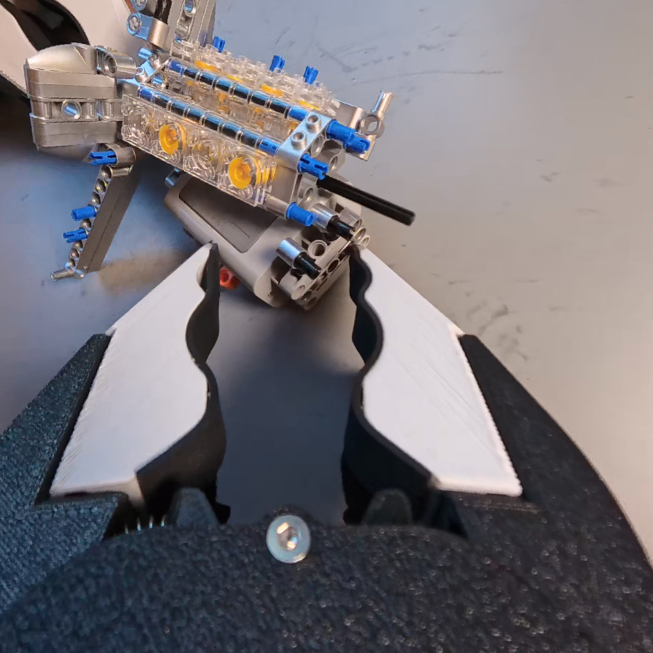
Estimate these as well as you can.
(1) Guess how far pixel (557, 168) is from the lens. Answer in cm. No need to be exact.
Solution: 15 cm
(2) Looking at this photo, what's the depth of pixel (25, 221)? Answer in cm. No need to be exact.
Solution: 22 cm
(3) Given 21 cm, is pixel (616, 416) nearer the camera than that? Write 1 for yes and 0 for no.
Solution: 1
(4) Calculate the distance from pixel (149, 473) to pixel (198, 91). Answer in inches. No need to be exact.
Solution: 5 in
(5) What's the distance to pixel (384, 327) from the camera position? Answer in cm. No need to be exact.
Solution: 10 cm
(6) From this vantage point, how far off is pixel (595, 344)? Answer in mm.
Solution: 138 mm
